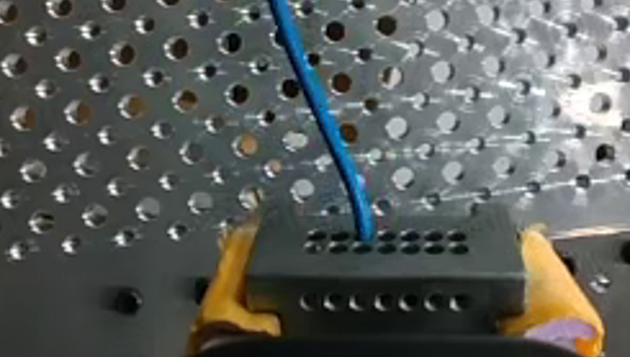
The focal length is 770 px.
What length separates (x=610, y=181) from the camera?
0.30m

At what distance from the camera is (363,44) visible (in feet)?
0.96

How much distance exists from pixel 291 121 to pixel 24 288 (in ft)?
0.40

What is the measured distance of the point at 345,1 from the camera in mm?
292

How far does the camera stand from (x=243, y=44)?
29.5 centimetres

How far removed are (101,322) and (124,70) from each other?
0.10m

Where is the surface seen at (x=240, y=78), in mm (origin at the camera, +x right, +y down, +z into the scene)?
(-28, -38, 297)

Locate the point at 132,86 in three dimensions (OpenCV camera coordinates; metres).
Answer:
(-0.069, -0.035, 0.298)

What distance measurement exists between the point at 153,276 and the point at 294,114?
0.274ft

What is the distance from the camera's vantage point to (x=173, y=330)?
0.31 meters

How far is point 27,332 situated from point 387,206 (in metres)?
0.15

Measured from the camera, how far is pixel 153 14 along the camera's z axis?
0.29 meters

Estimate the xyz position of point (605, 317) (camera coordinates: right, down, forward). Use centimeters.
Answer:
(11.5, 5.5, 30.3)

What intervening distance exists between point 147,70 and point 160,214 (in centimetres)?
5.5

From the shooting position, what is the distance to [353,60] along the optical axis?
29.5 cm

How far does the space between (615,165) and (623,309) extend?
0.188 ft

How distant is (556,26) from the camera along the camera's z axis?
29.2cm

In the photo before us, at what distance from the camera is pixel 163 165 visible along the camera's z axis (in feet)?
0.99
